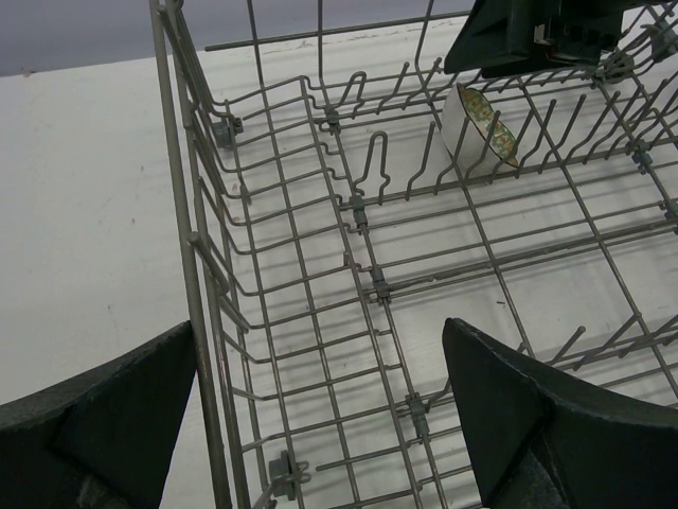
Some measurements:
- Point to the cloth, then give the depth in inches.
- I can't tell, because I don't see any cloth.
- Give a pixel on the bowl, and its distance along the optical axis in inches.
- (482,127), 15 inches
